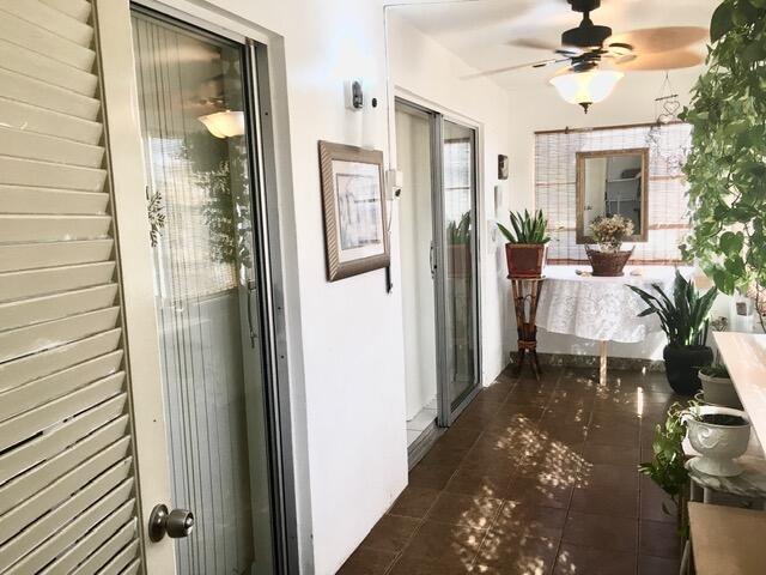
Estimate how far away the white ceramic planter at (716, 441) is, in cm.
199.6
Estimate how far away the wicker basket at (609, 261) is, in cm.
500.4
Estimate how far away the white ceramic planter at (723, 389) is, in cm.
267.4
